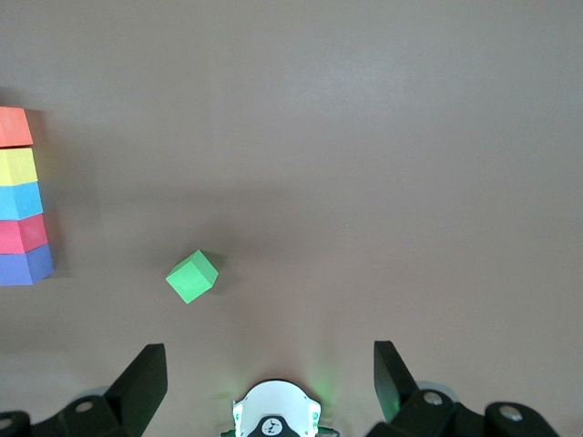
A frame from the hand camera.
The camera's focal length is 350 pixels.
**Question:** distance camera the green cube @ (191, 276)
**Answer:** Somewhere near 62.3 centimeters.

**Question:** Calculate the distance from pixel (116, 137) to the green cube @ (191, 276).
**Answer:** 28.0 centimeters or so.

**Question:** Range to pixel (116, 137)?
**Answer:** Close to 62.1 centimeters.

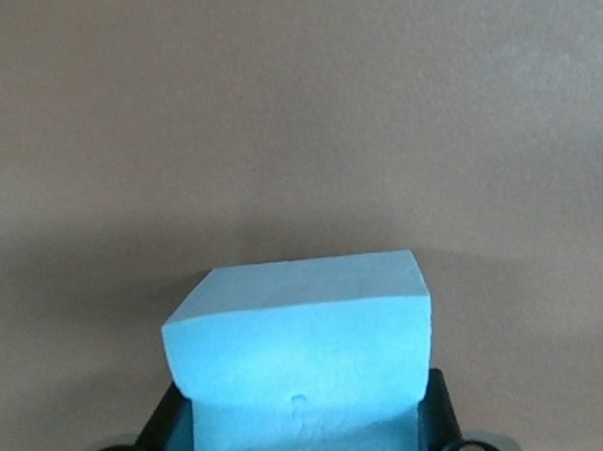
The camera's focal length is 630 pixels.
**Question:** distance camera the light blue block @ (299, 322)
**Answer:** Somewhere near 13.6 centimeters.

**Question:** Calculate the distance from pixel (337, 107) to the light blue block @ (299, 322).
**Answer:** 8.5 centimeters or so.

**Question:** Range to pixel (145, 57)?
**Answer:** Close to 20.3 centimeters.

